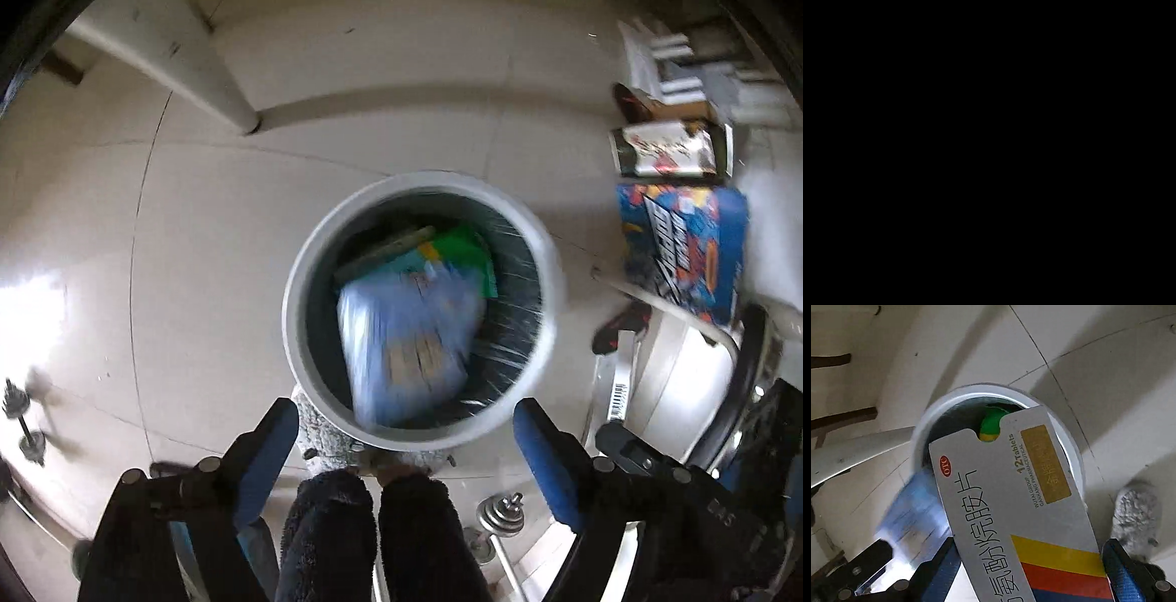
How much extra distance from the camera does point <868, 448> have compared with point <1158, 416>? Don't use digits.
Three inches.
What's the z-distance of point <879, 331> from the camera? Don't use digits.
Twenty-six inches.
More than 1.6 inches between the camera and the white medicine box at pixel <1018, 526>? Answer yes or no.
Yes.
Is the gap between the camera and point <1028, 515> smaller than 2.1 inches? Answer yes or no.
No.
